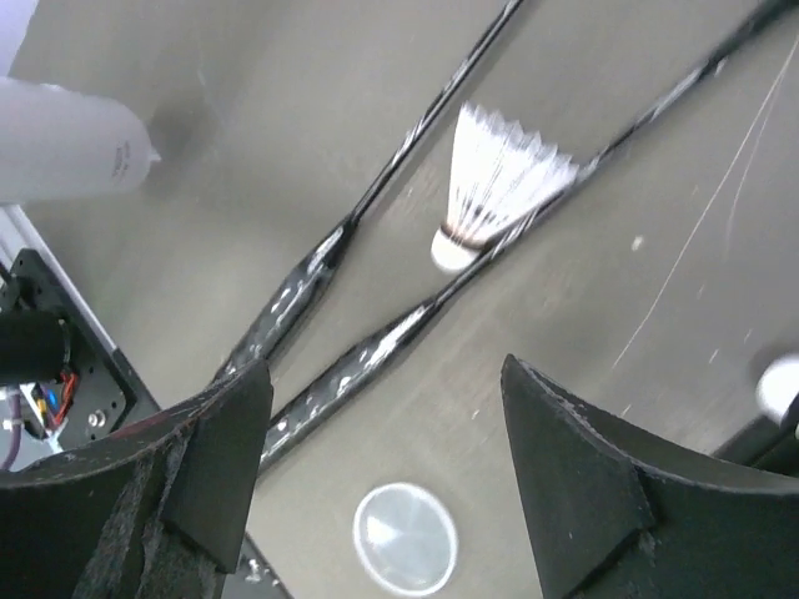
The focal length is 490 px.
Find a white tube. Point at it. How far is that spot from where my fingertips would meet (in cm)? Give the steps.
Where the fingertips would meet: pixel (387, 370), depth ≈ 14.9 cm
White tube: pixel (70, 144), depth ≈ 27.7 cm
Ahead = object depth - fingertip depth = 27.7 - 14.9 = 12.8 cm
Right of the fingertips ≈ -18.5 cm
Down from the fingertips ≈ -11.2 cm
Distance = √(ahead² + right² + down²) = √(12.8² + (-18.5)² + (-11.2)²) = 25.1 cm
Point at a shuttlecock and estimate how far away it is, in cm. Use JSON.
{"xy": [506, 174], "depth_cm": 22.4}
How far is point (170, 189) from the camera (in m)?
0.382
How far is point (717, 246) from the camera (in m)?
0.227
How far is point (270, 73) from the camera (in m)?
0.339
